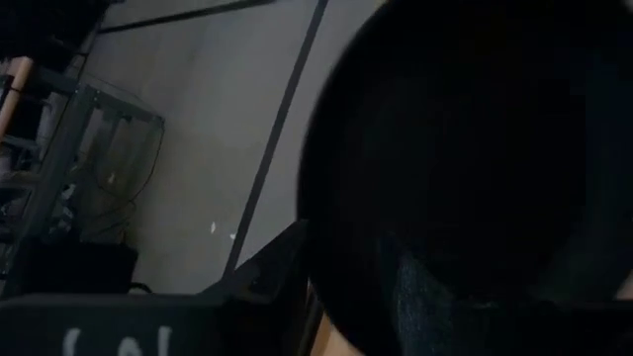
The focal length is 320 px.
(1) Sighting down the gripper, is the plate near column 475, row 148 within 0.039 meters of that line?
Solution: No
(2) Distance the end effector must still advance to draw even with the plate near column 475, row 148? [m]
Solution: The plate near column 475, row 148 is 0.054 meters ahead.
